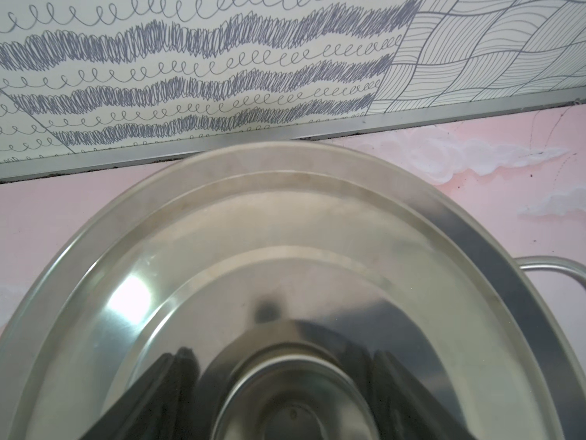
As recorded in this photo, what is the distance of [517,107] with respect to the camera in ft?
1.389

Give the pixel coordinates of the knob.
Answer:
(294,416)

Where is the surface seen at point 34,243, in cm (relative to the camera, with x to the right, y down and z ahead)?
(-29.7, 2.6, 28.0)

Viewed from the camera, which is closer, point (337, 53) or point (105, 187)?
point (337, 53)

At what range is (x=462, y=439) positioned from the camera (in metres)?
0.062

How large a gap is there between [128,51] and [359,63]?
24.2cm

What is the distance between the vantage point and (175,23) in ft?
0.728

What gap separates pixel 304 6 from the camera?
236mm

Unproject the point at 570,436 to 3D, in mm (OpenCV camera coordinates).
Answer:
(118, 87, 121)

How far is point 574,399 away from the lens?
0.124 m

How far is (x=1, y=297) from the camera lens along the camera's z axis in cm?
25.9

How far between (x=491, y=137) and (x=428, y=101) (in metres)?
0.096

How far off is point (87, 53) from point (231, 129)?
6.64 inches

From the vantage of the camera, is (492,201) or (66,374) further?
(492,201)

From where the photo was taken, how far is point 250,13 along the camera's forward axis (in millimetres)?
229

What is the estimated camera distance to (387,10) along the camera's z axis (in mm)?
257

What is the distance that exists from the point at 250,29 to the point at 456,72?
0.899ft

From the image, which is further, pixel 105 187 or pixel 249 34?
pixel 105 187
